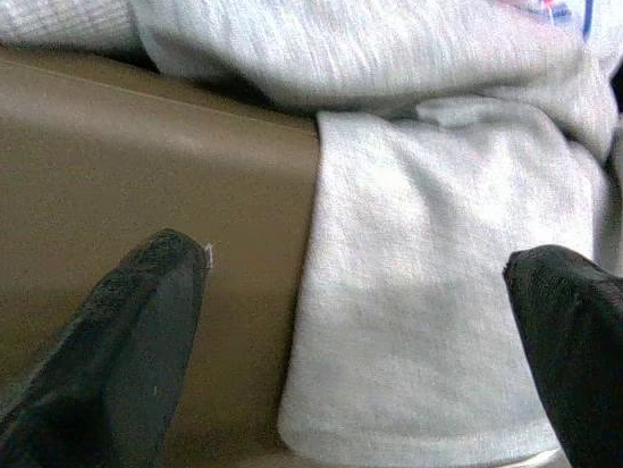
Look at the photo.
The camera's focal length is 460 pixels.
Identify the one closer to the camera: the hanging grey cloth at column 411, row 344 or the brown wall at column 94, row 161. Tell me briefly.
The brown wall is the nearer one.
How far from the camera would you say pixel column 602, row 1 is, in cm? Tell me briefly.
It's about 27.9 centimetres away.
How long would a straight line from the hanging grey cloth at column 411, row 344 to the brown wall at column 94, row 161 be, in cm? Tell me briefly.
Somewhere around 11.0 centimetres.
